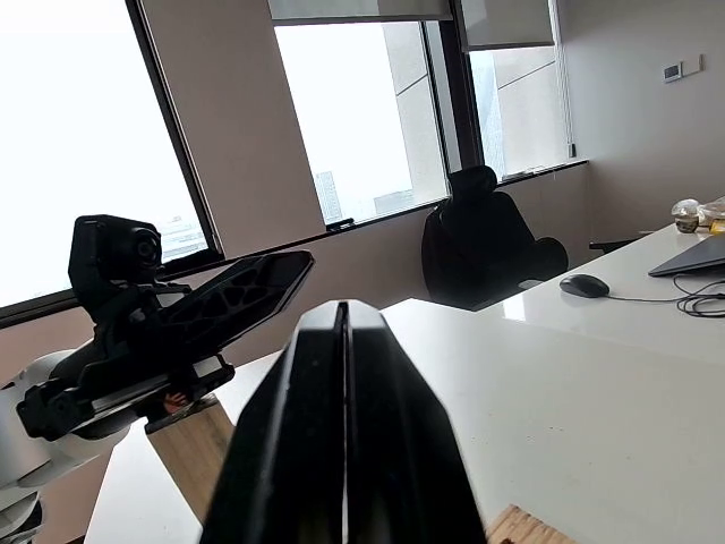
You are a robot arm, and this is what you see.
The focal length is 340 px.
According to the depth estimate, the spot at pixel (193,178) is 137.6 centimeters from the camera.
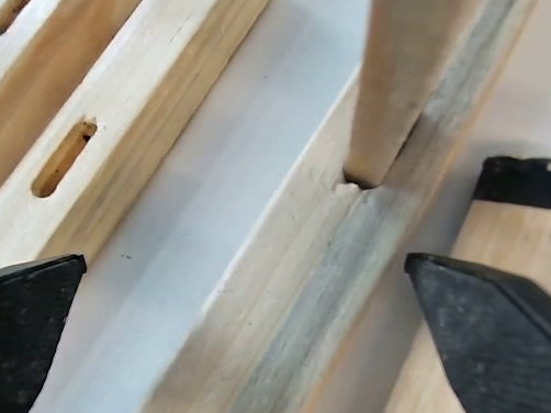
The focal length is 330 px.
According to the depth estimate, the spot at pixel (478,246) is 9.9 centimeters from the camera.
